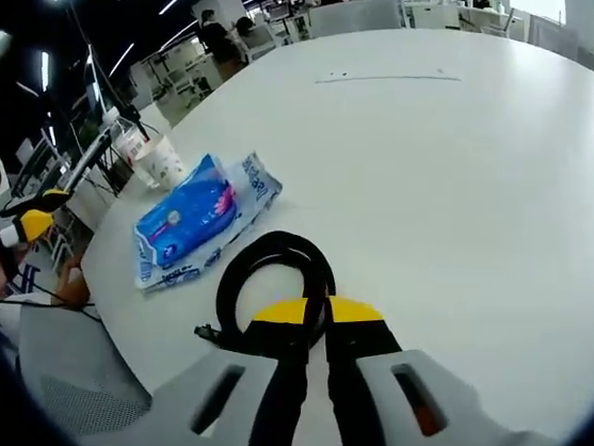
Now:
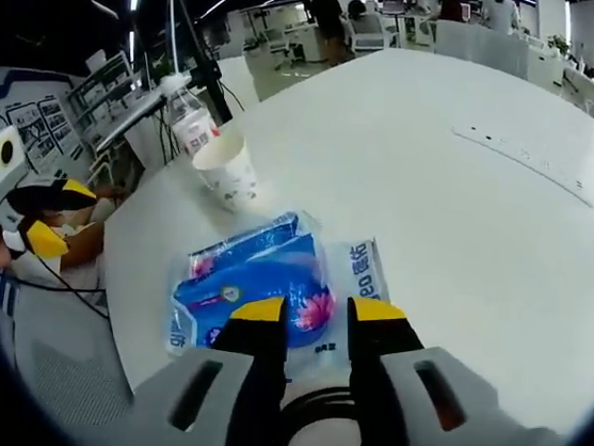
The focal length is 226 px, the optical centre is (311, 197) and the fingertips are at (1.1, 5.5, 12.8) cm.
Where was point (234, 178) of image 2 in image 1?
[163, 157]
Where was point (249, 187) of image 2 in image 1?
[174, 163]
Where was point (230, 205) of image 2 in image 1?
[166, 183]
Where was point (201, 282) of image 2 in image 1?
[152, 215]
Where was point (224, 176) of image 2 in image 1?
[156, 157]
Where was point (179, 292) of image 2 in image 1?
[140, 226]
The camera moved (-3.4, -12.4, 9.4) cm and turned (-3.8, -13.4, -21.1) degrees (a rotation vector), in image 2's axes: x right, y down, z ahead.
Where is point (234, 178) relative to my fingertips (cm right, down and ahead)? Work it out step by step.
Same point in image 1: (163, 157)
Lens distortion: too large to triangulate
Estimated depth ≈ 22.6 cm
Right of the camera ≈ -8.1 cm
Down from the camera ≈ -2.0 cm
Offset = (right, down, depth) - fingertips = (-8.1, -2.0, 22.6) - (1.1, 5.5, 12.8) = (-9.2, -7.5, 9.8) cm
Is that point where the fingertips would close? no
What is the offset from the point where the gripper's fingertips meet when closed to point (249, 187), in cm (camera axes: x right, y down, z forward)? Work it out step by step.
Same point in image 1: (174, 163)
Lens distortion: too large to triangulate
Estimated depth ≈ 24.8 cm
Right of the camera ≈ -7.0 cm
Down from the camera ≈ -1.2 cm
Offset = (right, down, depth) - fingertips = (-7.0, -1.2, 24.8) - (1.1, 5.5, 12.8) = (-8.1, -6.7, 12.0) cm
Is that point where the fingertips would close? no
